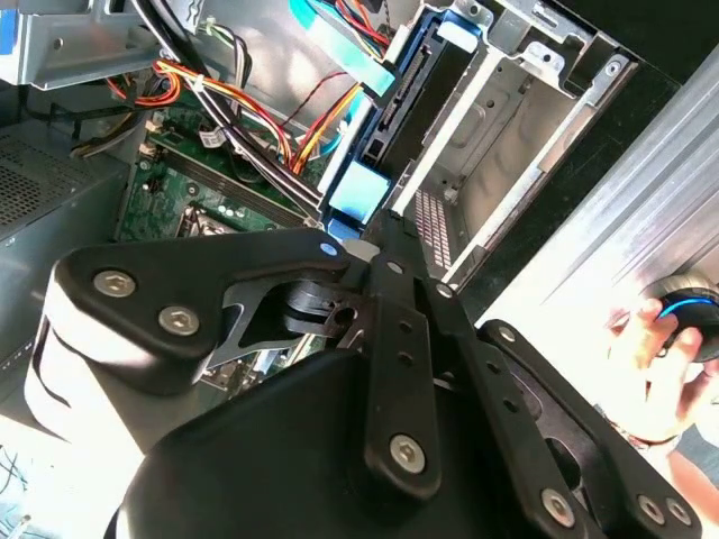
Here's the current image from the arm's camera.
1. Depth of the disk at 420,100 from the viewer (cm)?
19.9 cm
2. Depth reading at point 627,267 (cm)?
39.5 cm
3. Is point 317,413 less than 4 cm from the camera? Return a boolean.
False
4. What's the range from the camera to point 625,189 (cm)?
36.0 cm
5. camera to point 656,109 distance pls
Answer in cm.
17.1 cm
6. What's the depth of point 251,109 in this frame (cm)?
26.7 cm
